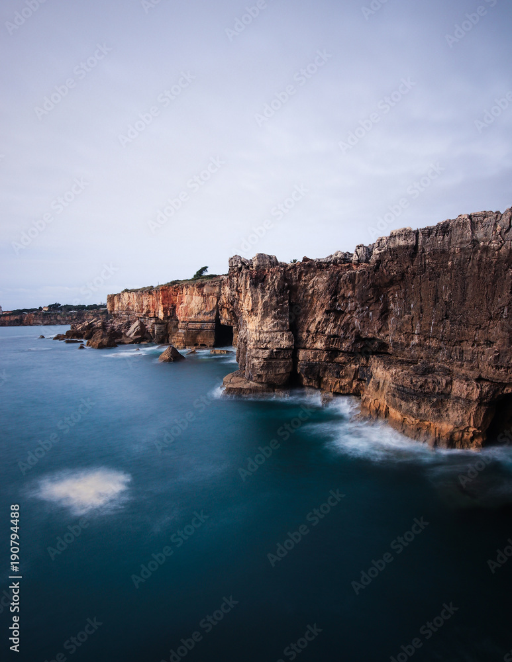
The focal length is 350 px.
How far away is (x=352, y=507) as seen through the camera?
492 inches

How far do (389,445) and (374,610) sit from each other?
28.6ft

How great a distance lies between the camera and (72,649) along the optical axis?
7.95m

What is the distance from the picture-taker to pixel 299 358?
23391 millimetres

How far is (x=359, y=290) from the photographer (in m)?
20.0

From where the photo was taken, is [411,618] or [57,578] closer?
[411,618]

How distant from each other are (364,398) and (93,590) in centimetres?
1504

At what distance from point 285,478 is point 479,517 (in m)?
6.84

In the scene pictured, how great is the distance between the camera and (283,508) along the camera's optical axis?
12719 millimetres

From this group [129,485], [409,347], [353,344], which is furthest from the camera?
[353,344]

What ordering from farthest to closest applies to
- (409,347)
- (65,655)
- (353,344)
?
(353,344) > (409,347) > (65,655)

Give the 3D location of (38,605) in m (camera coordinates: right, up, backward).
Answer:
(-5.51, -6.96, -8.99)

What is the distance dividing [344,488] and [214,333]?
128ft

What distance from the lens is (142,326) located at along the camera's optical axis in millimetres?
65500

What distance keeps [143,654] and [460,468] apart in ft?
40.8

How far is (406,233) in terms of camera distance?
1716 centimetres

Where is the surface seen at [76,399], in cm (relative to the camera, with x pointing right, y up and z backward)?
(-1395, -533, -2756)

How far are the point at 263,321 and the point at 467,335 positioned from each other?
12.2 meters

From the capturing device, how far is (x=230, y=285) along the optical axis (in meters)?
29.8

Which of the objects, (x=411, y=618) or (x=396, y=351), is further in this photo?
(x=396, y=351)

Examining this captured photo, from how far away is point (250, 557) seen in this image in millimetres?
10383

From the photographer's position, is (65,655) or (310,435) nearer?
(65,655)

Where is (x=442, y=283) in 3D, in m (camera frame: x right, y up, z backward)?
(8.28, 2.10, -15.72)
